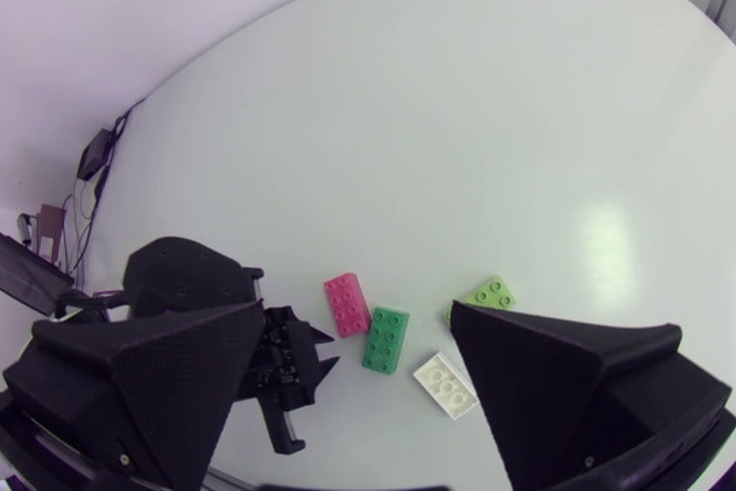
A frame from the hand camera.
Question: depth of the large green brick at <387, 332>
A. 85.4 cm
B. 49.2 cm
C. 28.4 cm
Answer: C

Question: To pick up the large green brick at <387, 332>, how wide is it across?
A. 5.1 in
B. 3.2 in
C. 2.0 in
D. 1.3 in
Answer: D

